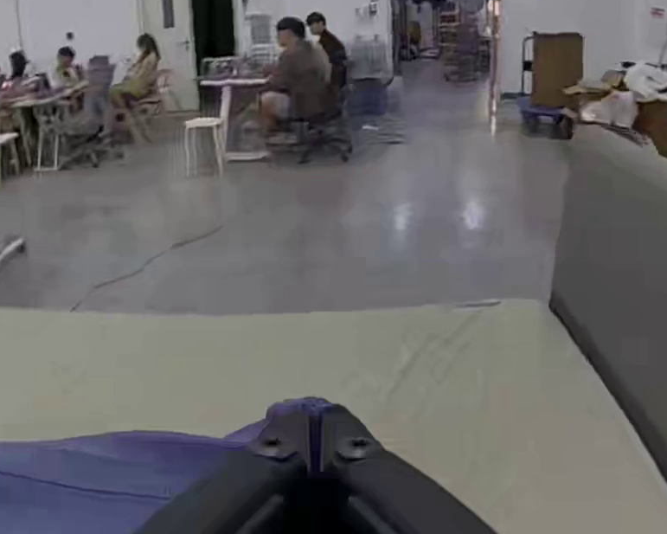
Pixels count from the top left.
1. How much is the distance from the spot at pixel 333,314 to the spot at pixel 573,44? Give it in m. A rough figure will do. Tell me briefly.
Looks like 4.7 m.
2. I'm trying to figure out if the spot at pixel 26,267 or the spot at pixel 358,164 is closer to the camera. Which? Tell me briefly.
The spot at pixel 26,267, it seems.
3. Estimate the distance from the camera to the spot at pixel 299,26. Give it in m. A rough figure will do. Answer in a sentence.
It's 3.8 m away.
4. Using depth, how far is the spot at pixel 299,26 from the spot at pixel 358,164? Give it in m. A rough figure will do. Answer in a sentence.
It comes to 1.3 m.
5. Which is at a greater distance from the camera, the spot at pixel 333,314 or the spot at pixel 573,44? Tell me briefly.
The spot at pixel 573,44, by depth.
